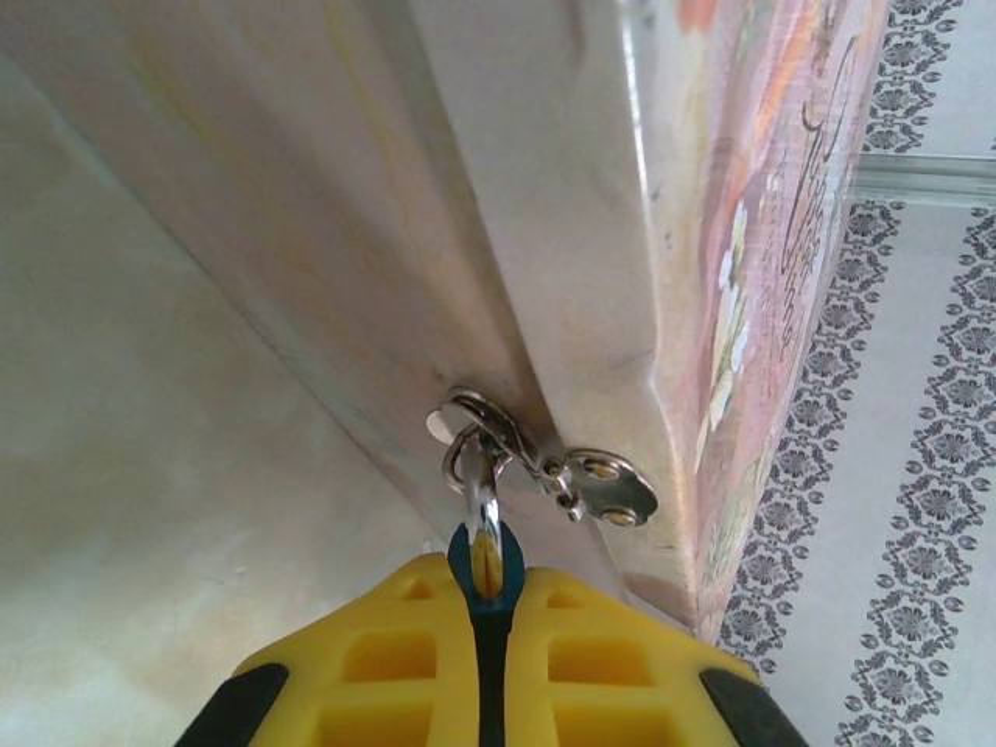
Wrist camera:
The correct sideways move for the gripper to avoid the hasp near (606, 487) is to the left.
Toward the padlock near (486, 565), the hasp near (606, 487) needs a camera-frame move of 1.7 cm left, 0.9 cm down and 0.5 cm back.
